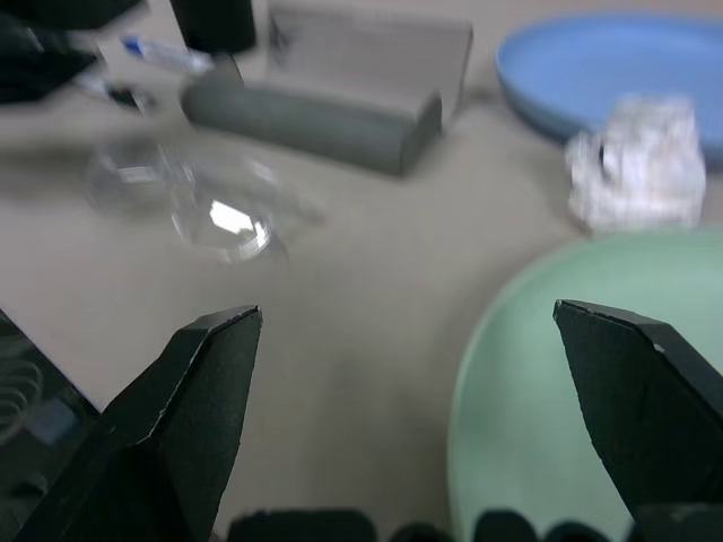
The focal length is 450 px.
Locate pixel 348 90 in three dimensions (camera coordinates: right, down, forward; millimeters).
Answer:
(-5, -120, 292)

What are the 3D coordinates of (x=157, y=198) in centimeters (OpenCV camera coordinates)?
(-10.0, -3.7, 22.2)

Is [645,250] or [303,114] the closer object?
[645,250]

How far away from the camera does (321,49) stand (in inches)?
11.36

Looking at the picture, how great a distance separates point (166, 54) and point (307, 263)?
0.244 meters

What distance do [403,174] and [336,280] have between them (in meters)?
0.077

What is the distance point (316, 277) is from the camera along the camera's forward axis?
183 mm

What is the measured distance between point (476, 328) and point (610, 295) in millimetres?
50

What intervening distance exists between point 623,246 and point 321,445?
0.126 meters

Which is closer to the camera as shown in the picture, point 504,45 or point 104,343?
point 104,343

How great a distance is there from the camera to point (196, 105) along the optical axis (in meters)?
0.257

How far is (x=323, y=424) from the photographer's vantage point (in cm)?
13.7

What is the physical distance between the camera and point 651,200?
172 millimetres

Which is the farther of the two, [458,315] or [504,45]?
[504,45]

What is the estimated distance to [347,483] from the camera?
0.125 meters

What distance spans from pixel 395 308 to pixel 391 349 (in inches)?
0.74

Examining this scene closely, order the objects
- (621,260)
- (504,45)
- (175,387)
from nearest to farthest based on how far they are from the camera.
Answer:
(175,387), (621,260), (504,45)

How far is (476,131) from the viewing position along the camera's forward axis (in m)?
0.258

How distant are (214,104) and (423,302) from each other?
0.565 ft

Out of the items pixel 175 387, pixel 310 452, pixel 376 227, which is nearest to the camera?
pixel 175 387

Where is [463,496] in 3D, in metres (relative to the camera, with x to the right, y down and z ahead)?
(0.028, 0.059, 0.116)

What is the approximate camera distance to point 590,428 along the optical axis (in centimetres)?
8.7

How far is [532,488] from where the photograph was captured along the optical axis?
0.120 meters
